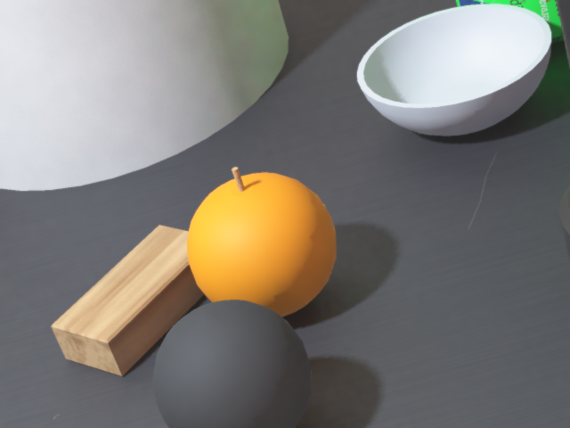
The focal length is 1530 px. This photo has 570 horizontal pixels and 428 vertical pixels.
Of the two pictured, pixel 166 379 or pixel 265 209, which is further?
pixel 265 209

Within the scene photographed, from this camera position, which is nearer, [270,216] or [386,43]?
[270,216]

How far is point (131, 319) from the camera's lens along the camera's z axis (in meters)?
0.614

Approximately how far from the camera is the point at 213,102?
0.752m

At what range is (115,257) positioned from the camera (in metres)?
0.691

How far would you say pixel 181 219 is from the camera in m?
0.701

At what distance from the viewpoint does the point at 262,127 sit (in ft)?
2.461

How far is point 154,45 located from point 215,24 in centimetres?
3.6

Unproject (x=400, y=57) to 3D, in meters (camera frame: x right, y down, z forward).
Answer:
(0.055, -0.074, 0.728)

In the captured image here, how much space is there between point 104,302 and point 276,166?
0.128 m

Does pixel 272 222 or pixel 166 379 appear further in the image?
pixel 272 222

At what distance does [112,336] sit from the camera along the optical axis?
607 millimetres

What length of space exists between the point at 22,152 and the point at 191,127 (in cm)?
8.4

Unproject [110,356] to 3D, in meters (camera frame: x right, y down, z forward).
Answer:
(-0.069, 0.057, 0.610)

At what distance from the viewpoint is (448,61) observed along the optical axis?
732 mm

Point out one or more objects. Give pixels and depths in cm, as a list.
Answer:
- ball (232, 369): 52.0 cm

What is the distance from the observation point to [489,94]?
0.657m
